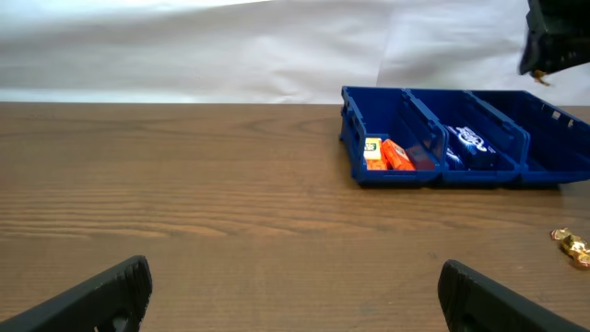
### How far off are the gripper fingertips from the blue-wrapped candy at (477, 155)?
0.375 meters

